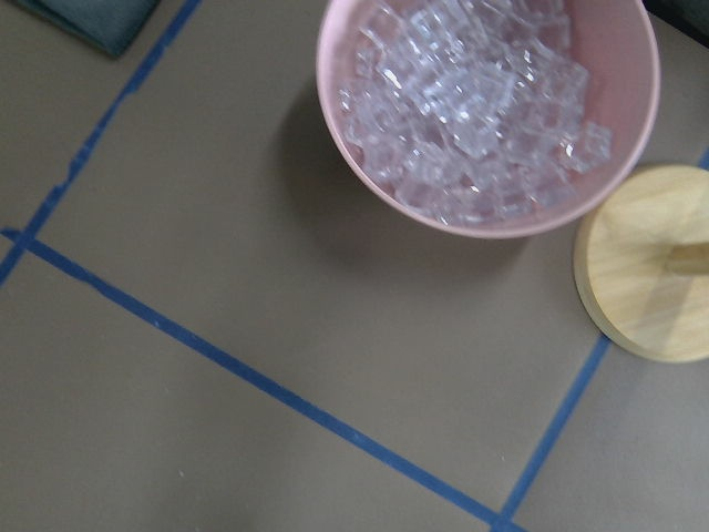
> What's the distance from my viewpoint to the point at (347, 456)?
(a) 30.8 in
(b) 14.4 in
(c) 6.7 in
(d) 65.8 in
(b)
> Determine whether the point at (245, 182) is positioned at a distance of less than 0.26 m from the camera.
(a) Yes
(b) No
(b)
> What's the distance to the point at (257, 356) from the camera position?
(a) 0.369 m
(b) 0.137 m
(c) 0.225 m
(a)
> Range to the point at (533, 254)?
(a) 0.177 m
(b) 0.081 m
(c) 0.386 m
(c)
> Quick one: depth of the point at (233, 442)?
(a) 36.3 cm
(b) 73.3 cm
(a)
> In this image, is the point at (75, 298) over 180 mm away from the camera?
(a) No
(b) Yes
(b)
